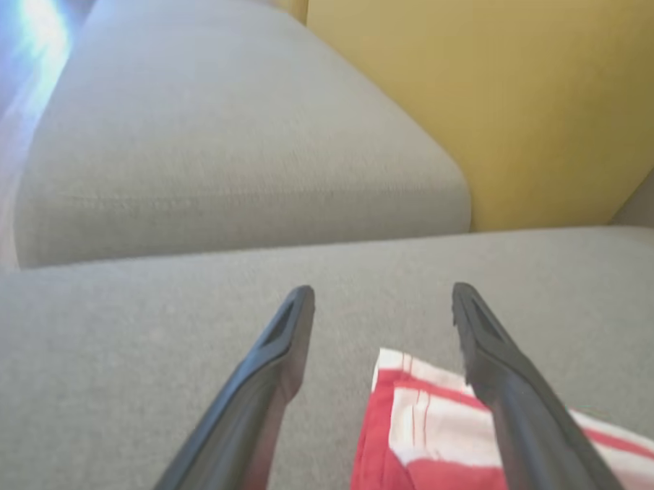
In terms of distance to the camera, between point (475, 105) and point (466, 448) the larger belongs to point (475, 105).
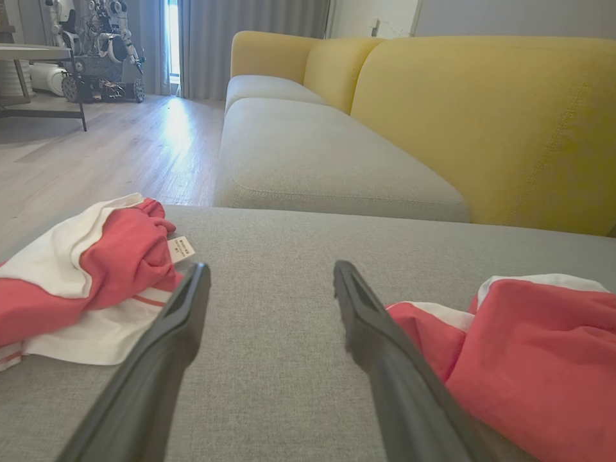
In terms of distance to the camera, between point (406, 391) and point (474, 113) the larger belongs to point (474, 113).
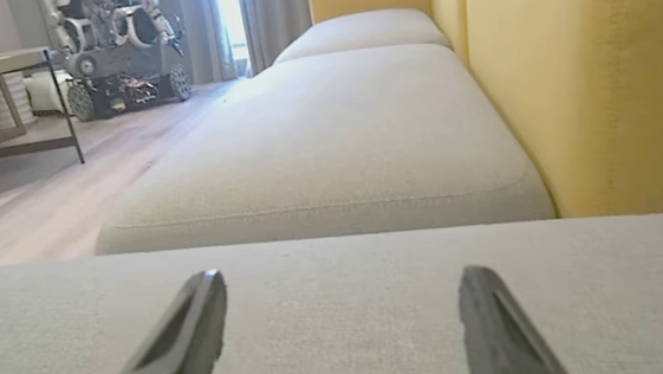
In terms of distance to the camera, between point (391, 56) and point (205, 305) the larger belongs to point (391, 56).
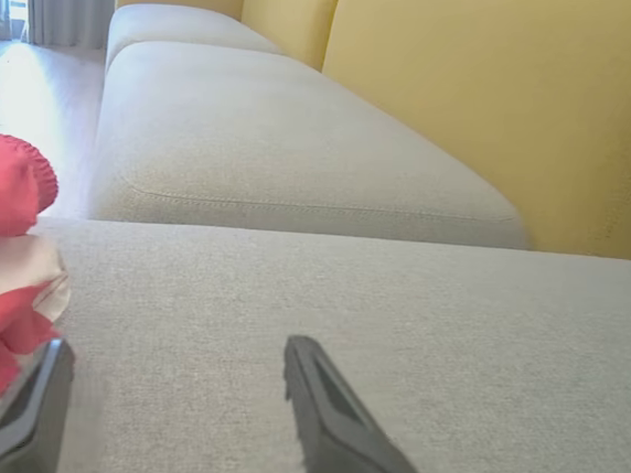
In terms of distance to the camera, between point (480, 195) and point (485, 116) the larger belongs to point (485, 116).
